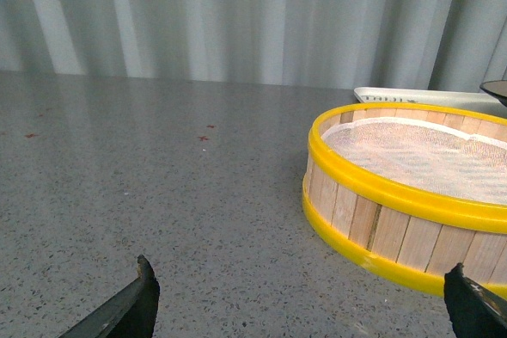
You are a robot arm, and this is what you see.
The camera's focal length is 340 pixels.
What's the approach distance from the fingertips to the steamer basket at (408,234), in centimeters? About 9.3 cm along the axis.
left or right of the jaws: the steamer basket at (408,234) Going by the photo, right.
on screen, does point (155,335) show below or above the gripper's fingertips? Point (155,335) appears below the gripper's fingertips in the photo.
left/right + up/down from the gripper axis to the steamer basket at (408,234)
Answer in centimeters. It's 7.6 cm right and 4.5 cm down in the gripper's frame.
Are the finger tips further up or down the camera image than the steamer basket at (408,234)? The finger tips are further down in the camera image.
